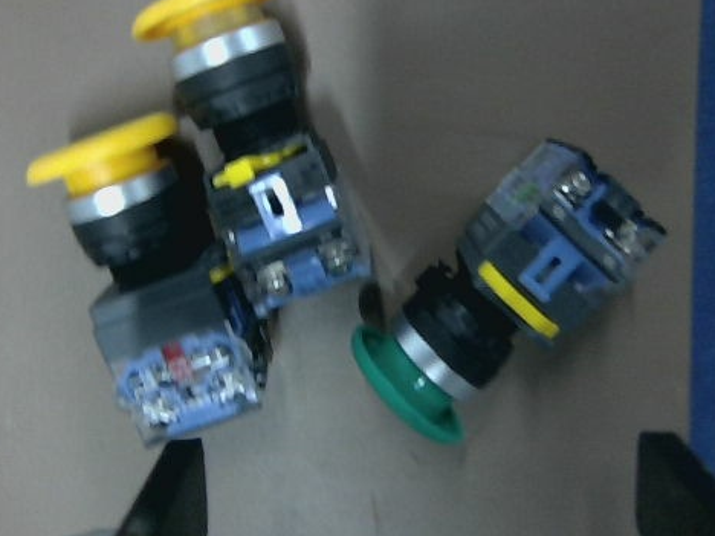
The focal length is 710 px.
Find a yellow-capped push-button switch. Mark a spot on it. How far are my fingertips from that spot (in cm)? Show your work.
Where the fingertips would meet: at (414, 451), depth ≈ 16.0 cm
Yellow-capped push-button switch: at (119, 153), depth ≈ 17.7 cm
Forward = object depth - fingertip depth = 17.7 - 16.0 = 1.7 cm
Right of the fingertips ≈ -7.3 cm
Down from the fingertips ≈ -6.9 cm
Total distance = sqrt(forward^2 + right^2 + down^2) = sqrt(1.7^2 + (-7.3)^2 + (-6.9)^2) = 10.2 cm
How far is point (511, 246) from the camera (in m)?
0.186
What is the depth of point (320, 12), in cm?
19.0
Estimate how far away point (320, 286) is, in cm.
18.1
